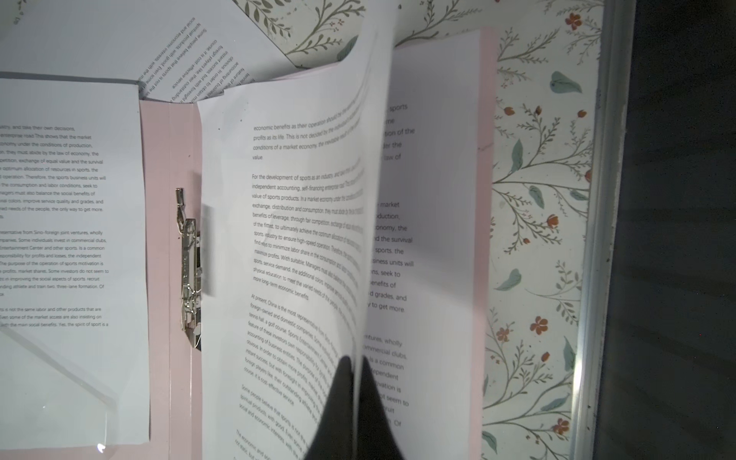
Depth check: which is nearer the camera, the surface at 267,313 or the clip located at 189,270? the surface at 267,313
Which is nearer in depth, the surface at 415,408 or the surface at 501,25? the surface at 415,408
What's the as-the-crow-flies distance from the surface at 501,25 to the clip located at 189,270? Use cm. 34.9cm
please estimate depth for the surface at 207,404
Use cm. 22.9cm
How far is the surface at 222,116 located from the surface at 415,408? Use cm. 24.1cm
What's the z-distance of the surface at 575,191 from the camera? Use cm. 24.5cm
